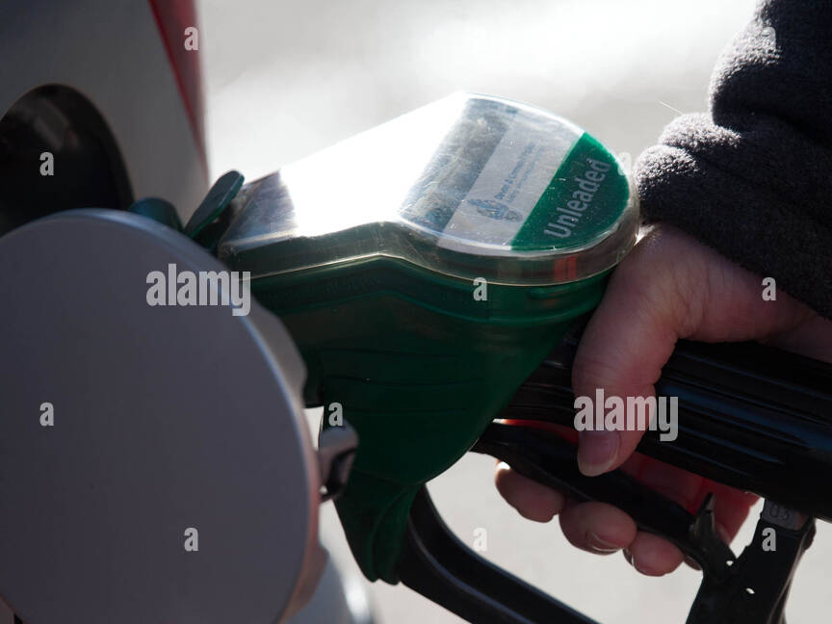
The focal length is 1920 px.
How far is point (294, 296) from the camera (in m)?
0.51
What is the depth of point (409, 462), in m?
0.55
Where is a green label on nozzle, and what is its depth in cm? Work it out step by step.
Pixel: (577, 200)
Endpoints: (533, 249), (613, 157)
Size in pixels = sqrt((613 - 533)**2 + (249 - 157)**2) = 122 px
Physical size ~ 3.4 cm
Distance = focal length * physical size / size in pixels = 1920 * 3.4 / 122 = 53.5 cm
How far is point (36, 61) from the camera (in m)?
0.51
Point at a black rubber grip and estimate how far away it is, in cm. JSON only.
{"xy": [749, 421], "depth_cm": 55.0}
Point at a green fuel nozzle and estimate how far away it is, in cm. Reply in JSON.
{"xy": [496, 328], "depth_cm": 52.7}
